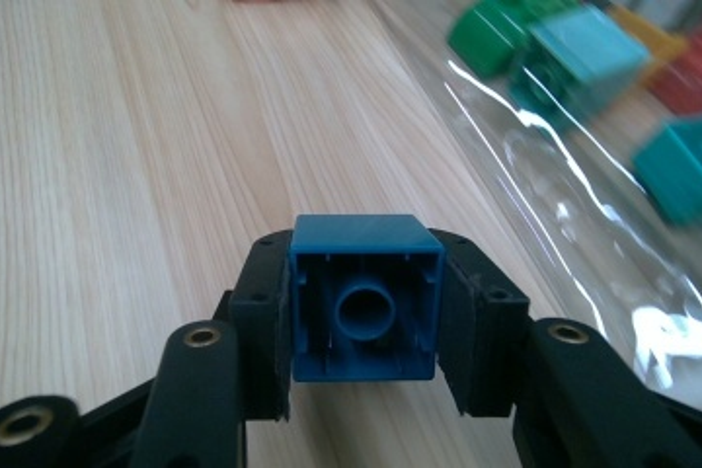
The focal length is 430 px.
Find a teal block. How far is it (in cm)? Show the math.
Position in the image: (685, 162)
Opposite edges: (683, 119), (696, 218)
Apparent size = √((696 - 683)² + (218 - 119)²) = 100 px
True size ≈ 3.5 cm
Depth = focal length × true size / apparent size = 430 × 3.5 / 100 = 15.1 cm
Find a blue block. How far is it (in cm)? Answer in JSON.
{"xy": [351, 353], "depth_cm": 9.0}
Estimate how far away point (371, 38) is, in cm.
20.0
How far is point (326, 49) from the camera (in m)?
0.195
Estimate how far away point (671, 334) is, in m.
0.133
